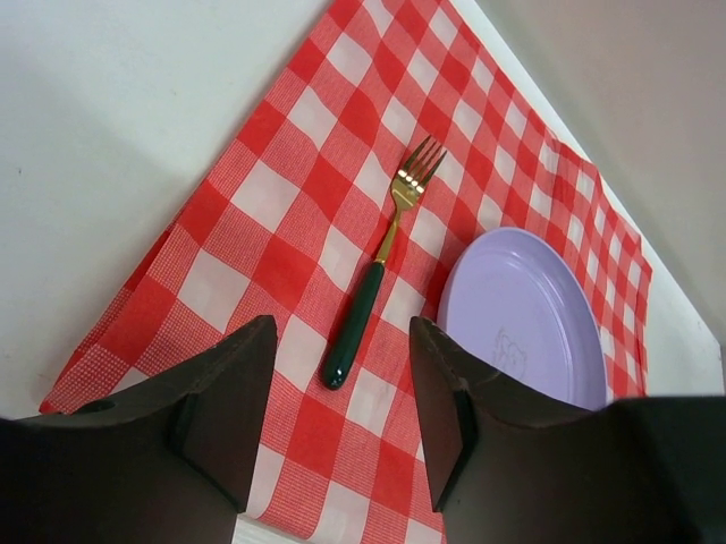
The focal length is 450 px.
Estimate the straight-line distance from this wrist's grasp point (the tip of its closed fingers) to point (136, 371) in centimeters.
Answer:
8.3

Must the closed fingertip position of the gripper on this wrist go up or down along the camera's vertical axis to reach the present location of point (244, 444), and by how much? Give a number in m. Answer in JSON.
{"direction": "down", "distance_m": 0.026}

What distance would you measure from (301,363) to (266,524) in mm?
74

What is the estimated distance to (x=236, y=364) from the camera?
0.10m

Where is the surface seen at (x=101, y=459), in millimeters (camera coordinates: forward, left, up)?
(51, 31, -21)

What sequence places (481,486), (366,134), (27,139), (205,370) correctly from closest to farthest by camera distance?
(481,486)
(205,370)
(27,139)
(366,134)

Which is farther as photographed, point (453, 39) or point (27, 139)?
point (453, 39)

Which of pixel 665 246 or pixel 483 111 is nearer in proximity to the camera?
pixel 483 111

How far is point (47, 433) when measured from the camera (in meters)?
0.04

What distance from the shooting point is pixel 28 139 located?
0.18 metres

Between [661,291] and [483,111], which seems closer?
[483,111]

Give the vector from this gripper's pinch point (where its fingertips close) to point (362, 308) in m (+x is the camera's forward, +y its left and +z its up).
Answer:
(0.109, -0.004, -0.001)

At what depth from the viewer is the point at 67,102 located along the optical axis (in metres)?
0.19

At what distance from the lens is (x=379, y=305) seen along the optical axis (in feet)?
0.91

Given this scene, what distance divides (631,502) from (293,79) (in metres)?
0.28

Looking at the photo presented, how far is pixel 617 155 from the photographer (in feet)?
1.91

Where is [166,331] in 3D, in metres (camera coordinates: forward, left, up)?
(0.176, 0.079, -0.021)

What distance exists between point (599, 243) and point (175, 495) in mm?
523

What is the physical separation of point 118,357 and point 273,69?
19.1 centimetres

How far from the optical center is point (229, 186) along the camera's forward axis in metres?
0.23

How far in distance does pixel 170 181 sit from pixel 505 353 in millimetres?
262

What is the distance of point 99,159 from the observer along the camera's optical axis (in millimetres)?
194

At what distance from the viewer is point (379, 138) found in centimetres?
30.8

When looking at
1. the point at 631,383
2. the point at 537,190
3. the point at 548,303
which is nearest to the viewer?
the point at 548,303

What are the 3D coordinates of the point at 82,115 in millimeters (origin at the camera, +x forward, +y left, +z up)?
(194, 125, 72)

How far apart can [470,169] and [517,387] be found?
0.31 m

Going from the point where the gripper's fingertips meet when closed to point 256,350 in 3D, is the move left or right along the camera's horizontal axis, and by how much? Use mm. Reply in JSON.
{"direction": "left", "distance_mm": 25}
